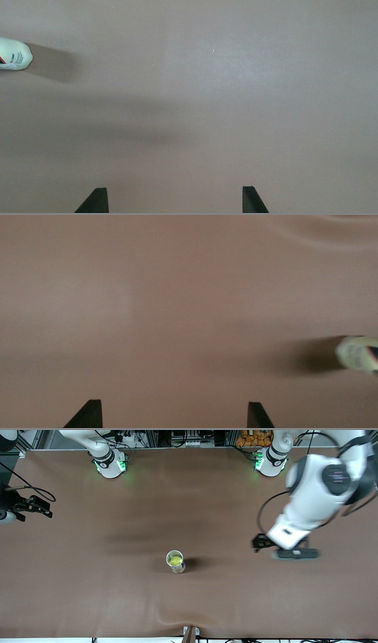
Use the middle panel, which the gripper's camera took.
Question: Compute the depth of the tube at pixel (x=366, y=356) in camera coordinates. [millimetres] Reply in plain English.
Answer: Around 436 mm.

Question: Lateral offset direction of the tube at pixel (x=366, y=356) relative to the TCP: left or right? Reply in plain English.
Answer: Right, as far as I can tell.

